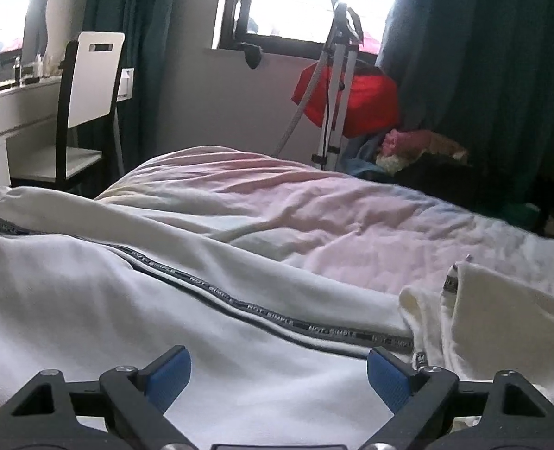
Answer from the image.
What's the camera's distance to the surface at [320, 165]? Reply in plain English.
That's 118 cm.
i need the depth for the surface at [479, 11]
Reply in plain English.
It's about 116 cm away.
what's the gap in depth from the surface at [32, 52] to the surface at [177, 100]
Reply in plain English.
57 cm, approximately.
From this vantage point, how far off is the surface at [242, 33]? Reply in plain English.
161 cm, roughly.
